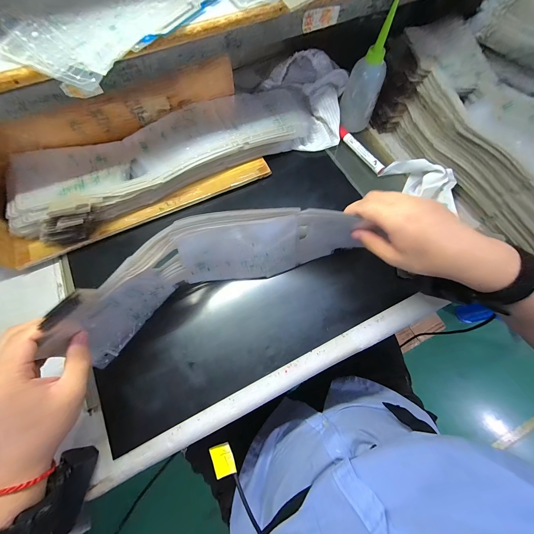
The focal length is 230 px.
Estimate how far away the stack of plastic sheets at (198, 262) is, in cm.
29.2
